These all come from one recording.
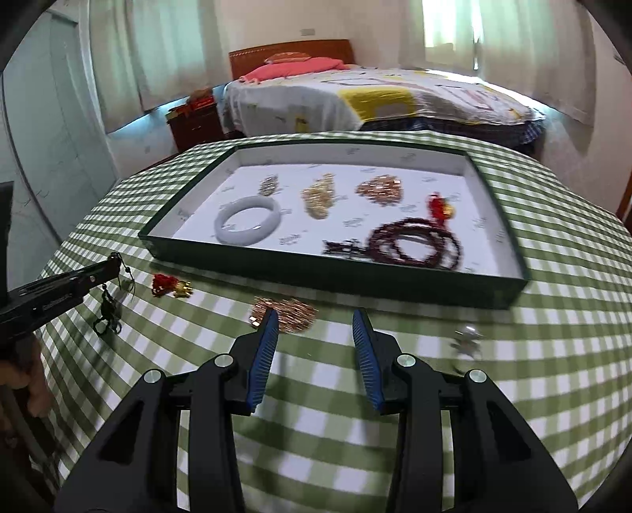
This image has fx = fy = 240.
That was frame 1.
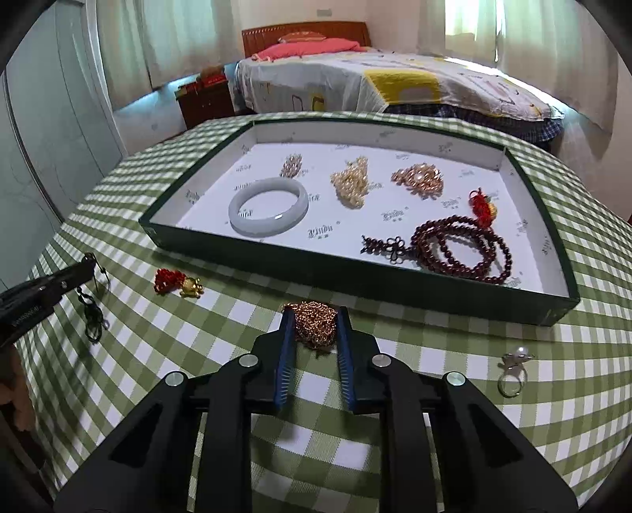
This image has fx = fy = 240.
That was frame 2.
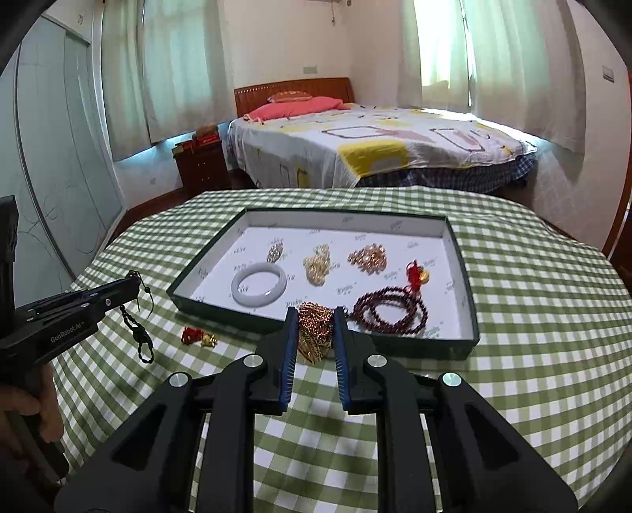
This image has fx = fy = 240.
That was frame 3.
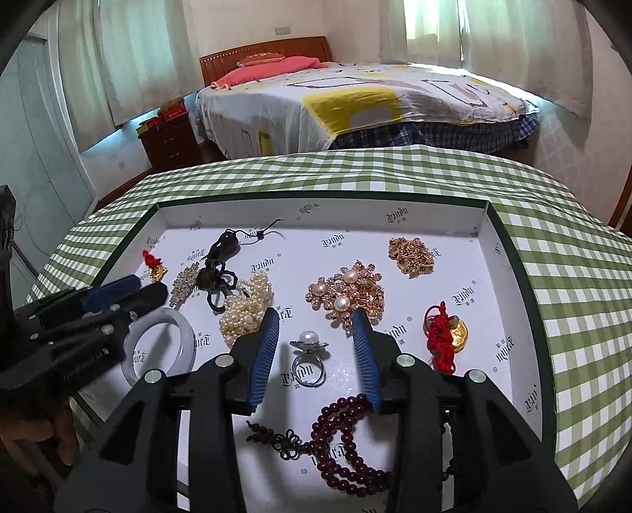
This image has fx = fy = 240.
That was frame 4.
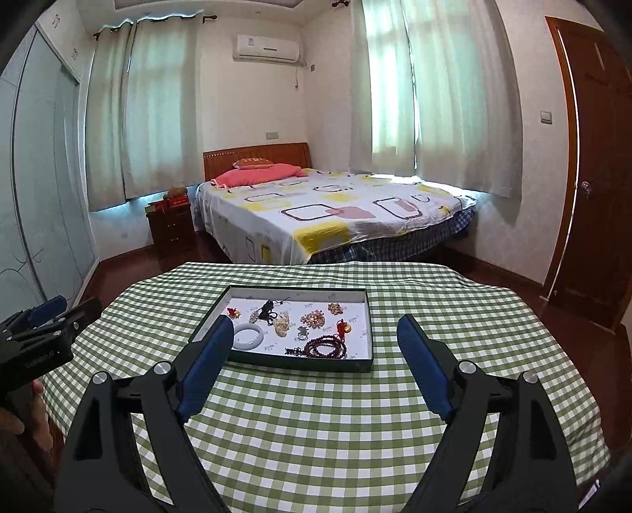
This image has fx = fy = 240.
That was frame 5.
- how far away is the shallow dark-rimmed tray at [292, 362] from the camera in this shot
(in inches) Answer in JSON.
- {"value_in": 14.4}
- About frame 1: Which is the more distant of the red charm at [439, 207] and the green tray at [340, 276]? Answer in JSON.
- {"value": "red charm"}
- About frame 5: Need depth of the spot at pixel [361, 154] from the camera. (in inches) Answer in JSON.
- {"value_in": 86.2}
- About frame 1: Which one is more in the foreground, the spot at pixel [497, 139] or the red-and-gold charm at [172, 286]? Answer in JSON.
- {"value": "red-and-gold charm at [172, 286]"}
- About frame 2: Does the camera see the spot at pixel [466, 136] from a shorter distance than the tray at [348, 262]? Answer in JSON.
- {"value": false}
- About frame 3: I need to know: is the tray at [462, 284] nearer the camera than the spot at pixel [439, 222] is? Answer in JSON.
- {"value": true}
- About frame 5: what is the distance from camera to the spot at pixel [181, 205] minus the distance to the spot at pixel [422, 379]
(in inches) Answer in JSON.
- {"value_in": 76.5}
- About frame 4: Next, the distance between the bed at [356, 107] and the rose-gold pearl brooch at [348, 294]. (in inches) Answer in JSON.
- {"value_in": 15.9}
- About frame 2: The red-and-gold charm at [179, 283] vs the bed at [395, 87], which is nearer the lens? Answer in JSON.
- {"value": "red-and-gold charm"}
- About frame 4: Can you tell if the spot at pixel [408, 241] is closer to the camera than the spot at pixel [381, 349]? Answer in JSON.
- {"value": false}
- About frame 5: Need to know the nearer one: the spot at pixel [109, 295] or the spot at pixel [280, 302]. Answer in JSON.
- {"value": "spot at pixel [280, 302]"}
